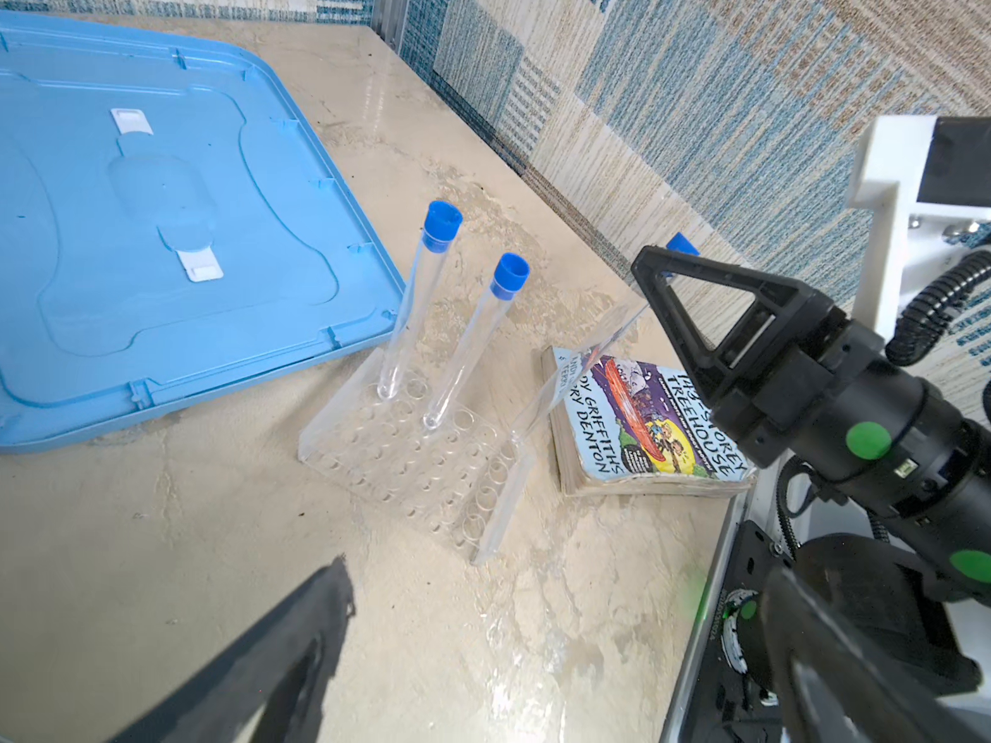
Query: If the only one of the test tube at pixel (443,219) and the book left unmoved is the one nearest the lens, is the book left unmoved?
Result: No.
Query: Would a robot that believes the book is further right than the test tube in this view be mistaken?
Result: No.
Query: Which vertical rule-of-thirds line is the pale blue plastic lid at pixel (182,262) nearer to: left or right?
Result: Left.
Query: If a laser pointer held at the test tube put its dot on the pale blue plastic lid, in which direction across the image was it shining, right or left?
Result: Left.
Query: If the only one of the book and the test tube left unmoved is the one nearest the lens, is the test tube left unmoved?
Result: Yes.
